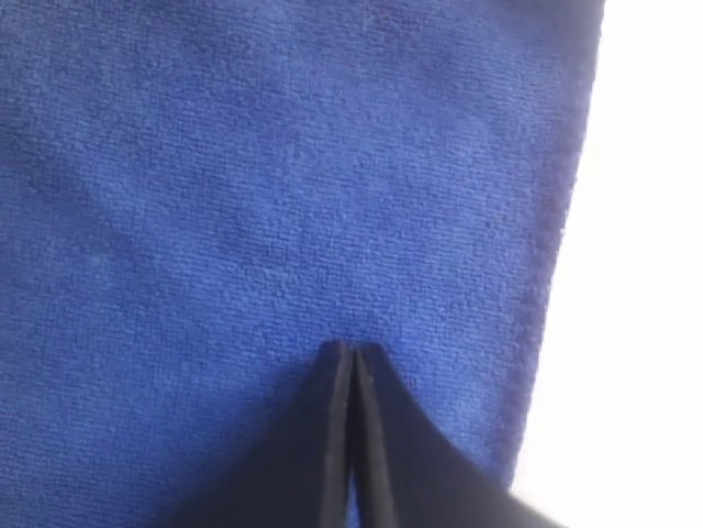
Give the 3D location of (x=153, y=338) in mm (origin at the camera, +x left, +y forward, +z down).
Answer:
(40, 112, 20)

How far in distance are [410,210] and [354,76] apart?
3.0 cm

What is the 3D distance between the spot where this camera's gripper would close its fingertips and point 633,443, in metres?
0.069

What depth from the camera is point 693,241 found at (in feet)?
0.430

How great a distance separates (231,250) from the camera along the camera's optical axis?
11.2cm

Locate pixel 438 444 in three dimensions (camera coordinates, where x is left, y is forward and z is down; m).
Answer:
(-0.013, 0.078, 0.029)

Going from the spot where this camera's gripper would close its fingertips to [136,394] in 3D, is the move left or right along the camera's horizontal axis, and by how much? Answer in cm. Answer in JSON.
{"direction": "left", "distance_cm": 4.3}

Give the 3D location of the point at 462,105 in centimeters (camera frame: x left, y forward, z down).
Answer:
(-2.4, 11.5, -2.9)

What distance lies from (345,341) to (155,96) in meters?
0.063

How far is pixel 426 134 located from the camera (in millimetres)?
115

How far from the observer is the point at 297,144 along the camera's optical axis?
11.2 cm

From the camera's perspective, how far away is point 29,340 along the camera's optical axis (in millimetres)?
109

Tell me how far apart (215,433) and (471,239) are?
68mm

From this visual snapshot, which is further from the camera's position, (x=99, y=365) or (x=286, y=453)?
(x=99, y=365)

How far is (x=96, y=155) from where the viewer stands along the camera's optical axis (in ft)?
0.354

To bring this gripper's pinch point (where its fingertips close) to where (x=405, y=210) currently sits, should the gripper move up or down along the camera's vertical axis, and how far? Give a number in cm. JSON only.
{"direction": "up", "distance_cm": 3.9}

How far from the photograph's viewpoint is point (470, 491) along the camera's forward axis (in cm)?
6.6

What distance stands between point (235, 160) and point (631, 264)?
95mm

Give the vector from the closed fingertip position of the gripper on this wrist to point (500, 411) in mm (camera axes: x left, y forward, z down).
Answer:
(-34, 1, 6)

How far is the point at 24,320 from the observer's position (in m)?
0.109

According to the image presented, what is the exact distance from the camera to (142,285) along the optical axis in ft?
0.363

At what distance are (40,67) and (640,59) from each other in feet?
0.435

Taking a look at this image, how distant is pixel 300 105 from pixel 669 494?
0.124 m

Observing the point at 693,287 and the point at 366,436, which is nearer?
the point at 366,436
